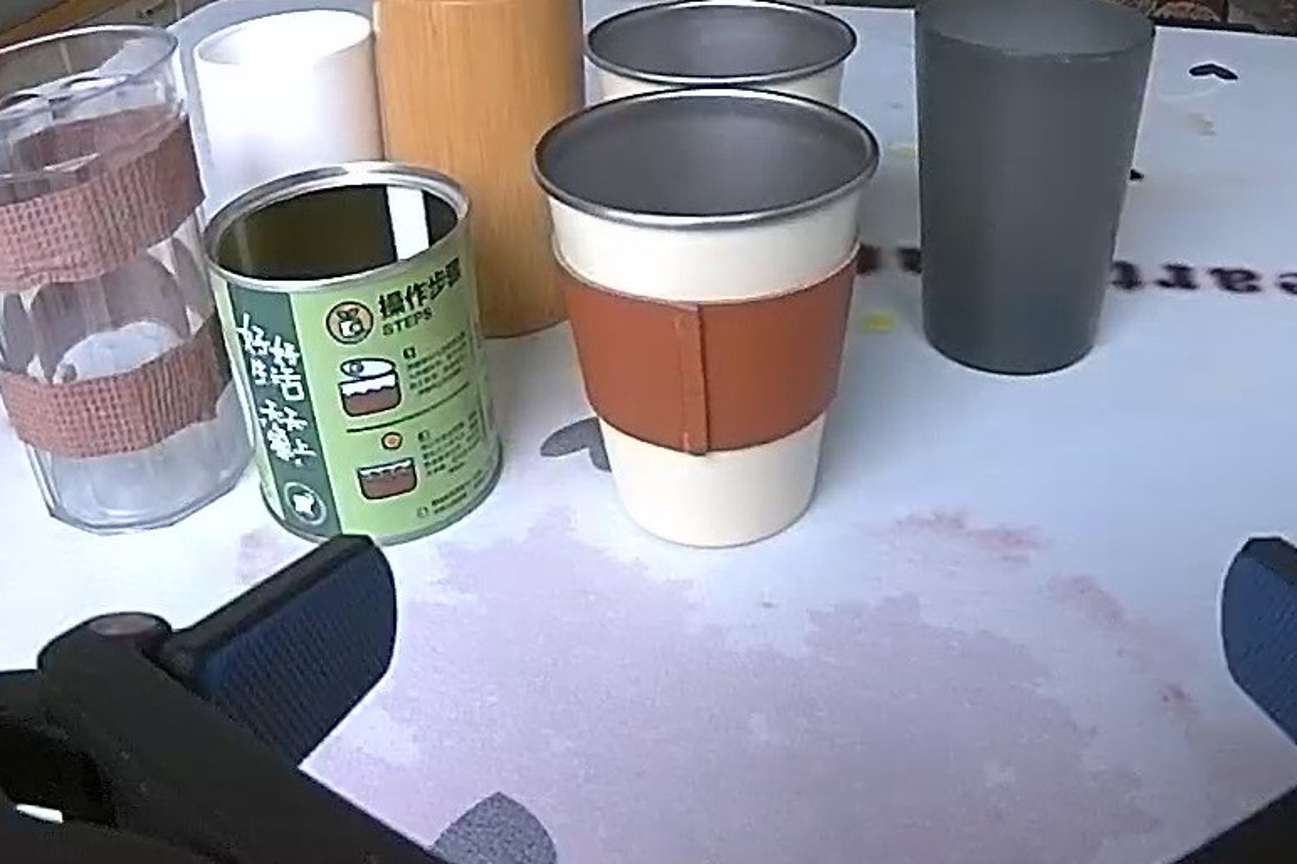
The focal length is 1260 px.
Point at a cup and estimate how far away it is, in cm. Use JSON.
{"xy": [713, 252], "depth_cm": 27.4}
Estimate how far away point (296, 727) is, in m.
0.110
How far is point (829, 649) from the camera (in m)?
0.293
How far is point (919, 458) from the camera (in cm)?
36.4
